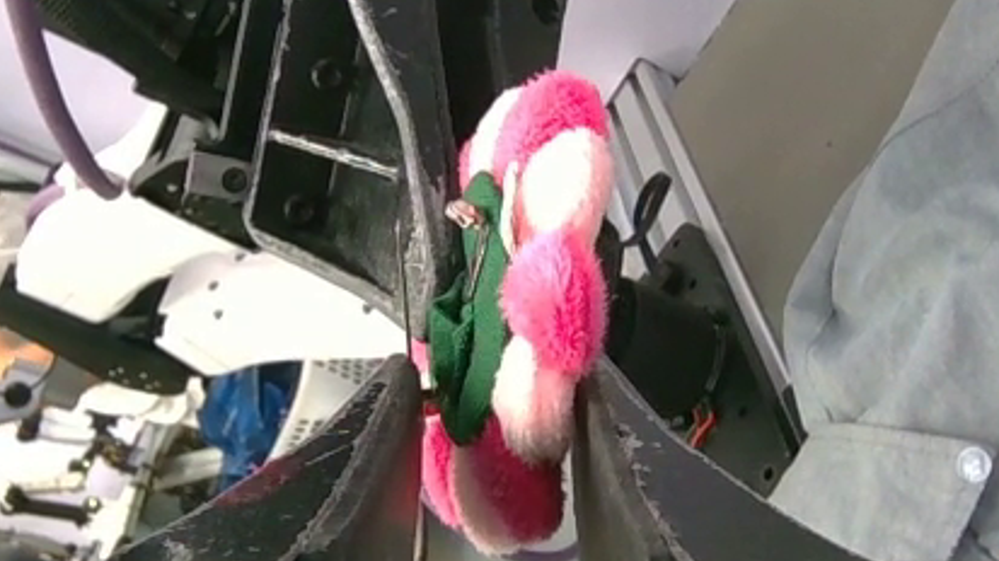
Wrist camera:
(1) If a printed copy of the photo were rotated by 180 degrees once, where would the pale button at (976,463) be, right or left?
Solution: left
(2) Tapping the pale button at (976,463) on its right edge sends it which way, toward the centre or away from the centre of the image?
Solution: toward the centre
